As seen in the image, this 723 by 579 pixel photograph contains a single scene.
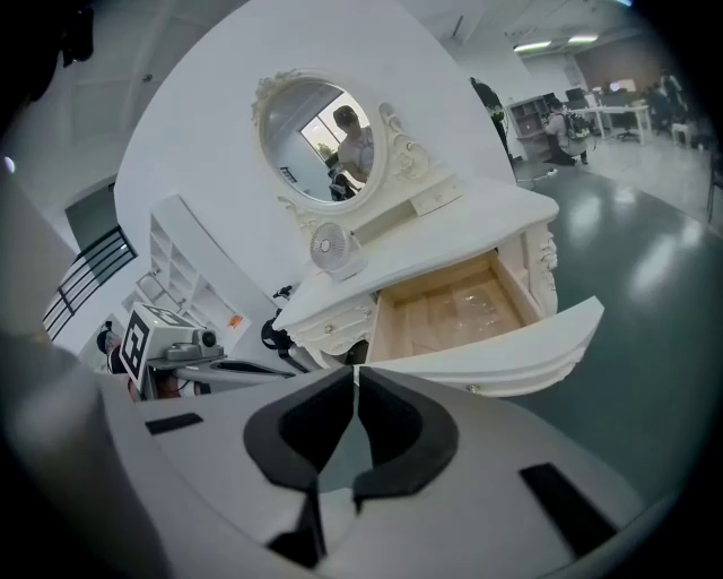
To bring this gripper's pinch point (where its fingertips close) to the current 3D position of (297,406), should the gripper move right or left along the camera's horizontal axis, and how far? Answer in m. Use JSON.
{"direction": "left", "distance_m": 0.018}

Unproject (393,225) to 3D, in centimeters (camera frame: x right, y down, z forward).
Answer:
(13.1, -24.1, 64.0)

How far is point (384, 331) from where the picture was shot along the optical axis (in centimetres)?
40.4

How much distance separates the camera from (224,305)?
156.7 cm

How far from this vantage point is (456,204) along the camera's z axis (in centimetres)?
46.8

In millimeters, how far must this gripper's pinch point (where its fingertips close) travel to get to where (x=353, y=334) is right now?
507

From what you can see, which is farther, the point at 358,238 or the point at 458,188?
the point at 358,238

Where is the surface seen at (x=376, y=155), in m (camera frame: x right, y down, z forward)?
(0.062, -0.490, 0.543)

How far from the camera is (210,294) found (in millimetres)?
1466

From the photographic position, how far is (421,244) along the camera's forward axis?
41.8 centimetres

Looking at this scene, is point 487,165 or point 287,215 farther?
point 287,215

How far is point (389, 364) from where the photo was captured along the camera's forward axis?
255mm

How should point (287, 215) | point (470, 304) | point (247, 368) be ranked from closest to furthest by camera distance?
point (247, 368) < point (470, 304) < point (287, 215)

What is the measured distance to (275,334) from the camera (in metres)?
0.916

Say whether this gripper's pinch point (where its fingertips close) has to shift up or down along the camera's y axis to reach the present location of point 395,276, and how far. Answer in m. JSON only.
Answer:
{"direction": "up", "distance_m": 0.078}

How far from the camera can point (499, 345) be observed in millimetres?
172

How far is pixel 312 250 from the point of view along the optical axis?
0.531 meters

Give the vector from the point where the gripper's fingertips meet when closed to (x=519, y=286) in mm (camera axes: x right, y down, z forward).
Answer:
(276, -54, 122)

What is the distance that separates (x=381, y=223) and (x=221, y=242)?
1.183 metres

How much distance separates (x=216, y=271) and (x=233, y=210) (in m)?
0.462

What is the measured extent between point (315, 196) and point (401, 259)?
600 millimetres

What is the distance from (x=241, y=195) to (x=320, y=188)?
0.504 metres

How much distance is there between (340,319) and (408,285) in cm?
24.5

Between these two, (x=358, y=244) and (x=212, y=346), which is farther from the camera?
(x=358, y=244)

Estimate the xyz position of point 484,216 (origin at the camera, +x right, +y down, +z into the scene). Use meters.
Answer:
(0.290, -0.166, 0.333)

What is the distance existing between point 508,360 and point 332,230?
0.488m

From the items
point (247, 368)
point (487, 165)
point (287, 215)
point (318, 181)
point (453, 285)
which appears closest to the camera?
point (247, 368)
